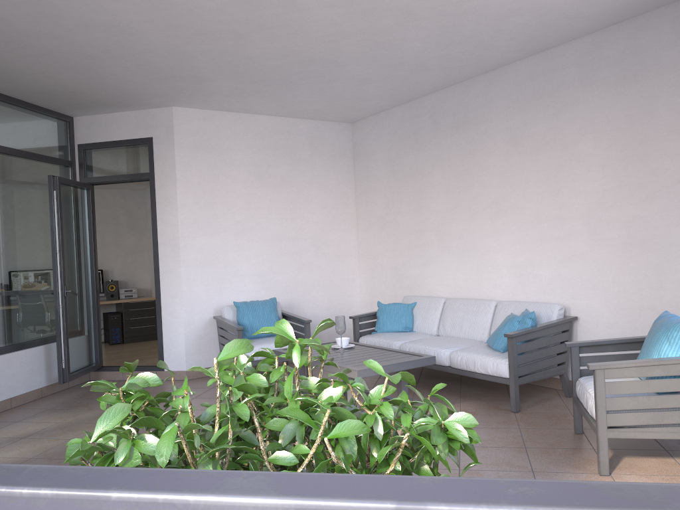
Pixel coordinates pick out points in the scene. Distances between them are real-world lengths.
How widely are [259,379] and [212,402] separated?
4.50 meters

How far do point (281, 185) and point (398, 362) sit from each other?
3.37 meters

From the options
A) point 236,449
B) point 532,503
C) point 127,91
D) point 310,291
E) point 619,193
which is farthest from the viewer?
point 310,291

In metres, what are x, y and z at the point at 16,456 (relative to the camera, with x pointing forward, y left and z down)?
(3.98, 2.19, 1.36)

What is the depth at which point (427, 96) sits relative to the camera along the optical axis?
6.28m

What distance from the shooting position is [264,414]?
3.38ft

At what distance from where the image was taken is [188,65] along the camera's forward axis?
4938 mm

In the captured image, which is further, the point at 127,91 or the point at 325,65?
the point at 127,91

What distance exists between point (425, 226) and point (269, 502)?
6.09 metres

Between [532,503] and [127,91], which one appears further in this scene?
[127,91]

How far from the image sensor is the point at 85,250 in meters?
6.30

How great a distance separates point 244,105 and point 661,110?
400 cm

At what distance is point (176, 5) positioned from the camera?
12.4 feet

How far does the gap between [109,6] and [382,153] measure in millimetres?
3799

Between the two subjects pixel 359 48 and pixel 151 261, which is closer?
pixel 359 48

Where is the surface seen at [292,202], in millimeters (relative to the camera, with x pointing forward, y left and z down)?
(6980, 563, -626)

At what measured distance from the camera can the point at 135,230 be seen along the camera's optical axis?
1071cm

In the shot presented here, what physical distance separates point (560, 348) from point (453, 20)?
2665mm

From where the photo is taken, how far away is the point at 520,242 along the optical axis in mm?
5323

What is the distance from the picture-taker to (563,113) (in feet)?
16.1

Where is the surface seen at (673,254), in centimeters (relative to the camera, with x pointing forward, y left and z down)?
(419, -238, -1)

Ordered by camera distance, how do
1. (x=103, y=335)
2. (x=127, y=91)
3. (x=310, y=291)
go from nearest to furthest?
1. (x=127, y=91)
2. (x=310, y=291)
3. (x=103, y=335)

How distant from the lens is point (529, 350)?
15.5 ft
